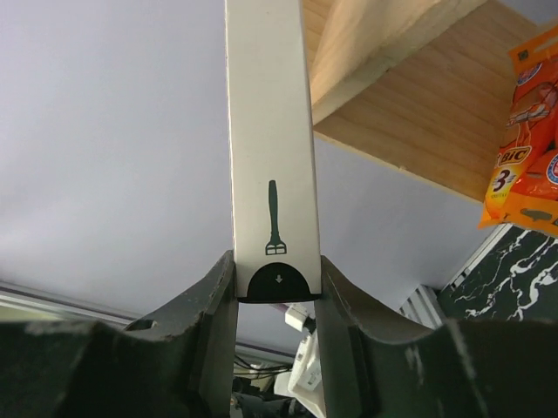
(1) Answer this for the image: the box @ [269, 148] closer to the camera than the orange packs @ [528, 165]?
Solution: yes
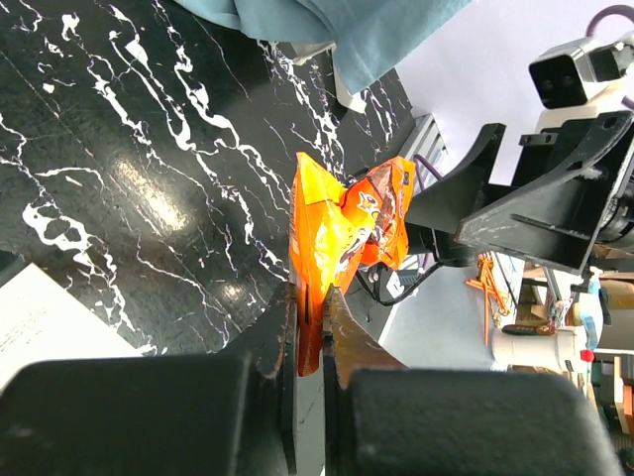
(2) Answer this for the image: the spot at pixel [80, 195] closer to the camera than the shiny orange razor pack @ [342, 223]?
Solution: no
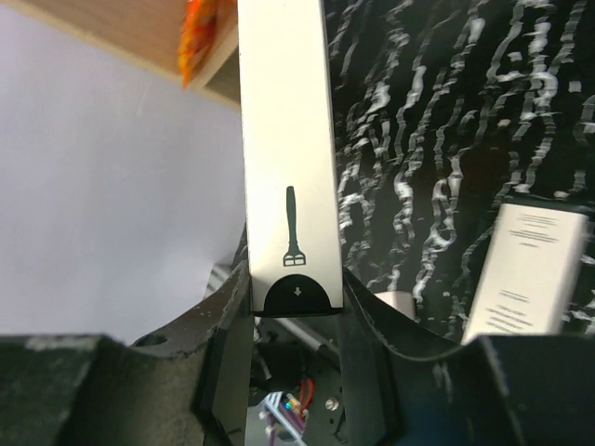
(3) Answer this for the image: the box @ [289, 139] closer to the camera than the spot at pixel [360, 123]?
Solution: yes
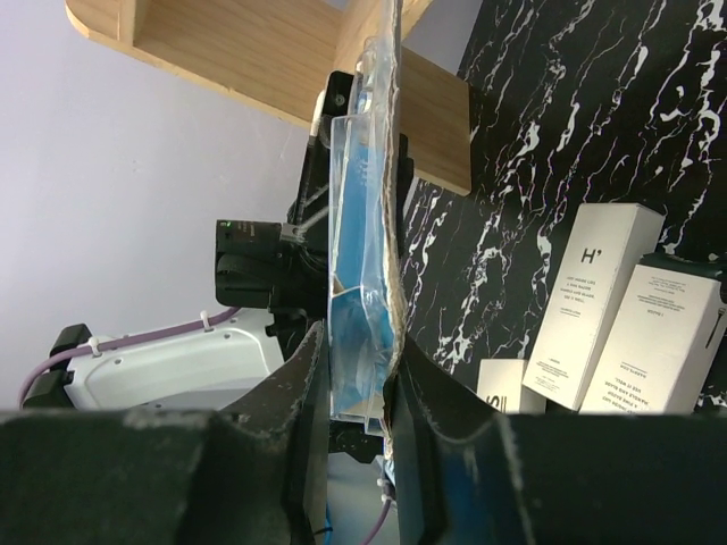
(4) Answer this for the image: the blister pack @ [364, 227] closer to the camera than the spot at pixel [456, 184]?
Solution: yes
